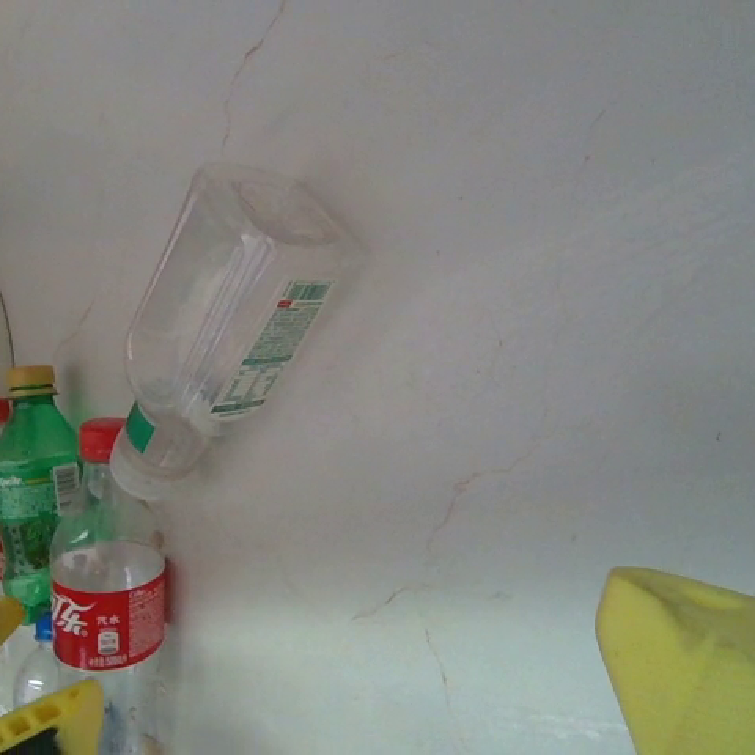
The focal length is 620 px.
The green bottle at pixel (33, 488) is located 32.4 centimetres from the end effector's fingertips.
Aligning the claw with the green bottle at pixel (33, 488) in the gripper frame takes 16.0 centimetres to the left and 15.7 centimetres down.
